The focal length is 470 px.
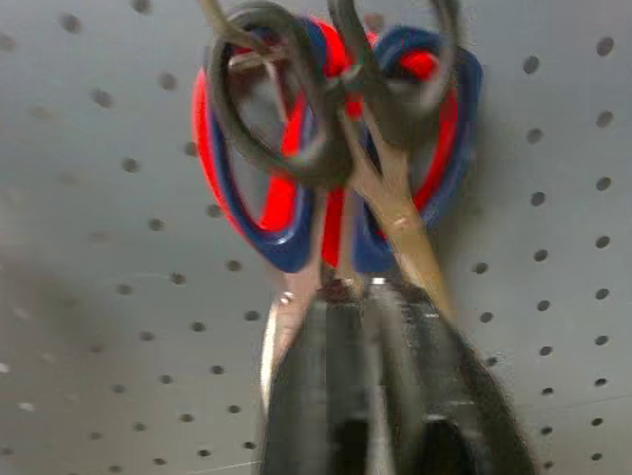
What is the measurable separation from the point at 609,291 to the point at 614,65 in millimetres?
98

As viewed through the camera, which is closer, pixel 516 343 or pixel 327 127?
pixel 327 127

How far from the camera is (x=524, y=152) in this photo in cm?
17.7

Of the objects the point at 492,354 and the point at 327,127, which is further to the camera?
the point at 492,354

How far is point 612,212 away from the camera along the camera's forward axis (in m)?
0.19

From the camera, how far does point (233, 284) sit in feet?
0.65

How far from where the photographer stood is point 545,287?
0.661ft

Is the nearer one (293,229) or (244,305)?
(293,229)

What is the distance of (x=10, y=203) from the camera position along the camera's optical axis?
0.18m

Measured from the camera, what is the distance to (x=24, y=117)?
0.17 metres

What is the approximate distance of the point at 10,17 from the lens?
157 mm

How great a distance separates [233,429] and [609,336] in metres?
0.19

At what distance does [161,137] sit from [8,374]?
0.459 feet

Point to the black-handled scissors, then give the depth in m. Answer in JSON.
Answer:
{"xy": [338, 158], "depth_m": 0.119}

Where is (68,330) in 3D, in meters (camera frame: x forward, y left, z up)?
(0.206, 0.110, -0.042)

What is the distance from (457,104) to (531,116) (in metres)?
0.05

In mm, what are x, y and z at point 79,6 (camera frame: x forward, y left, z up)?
(156, 78, 76)

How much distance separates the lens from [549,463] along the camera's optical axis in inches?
9.79
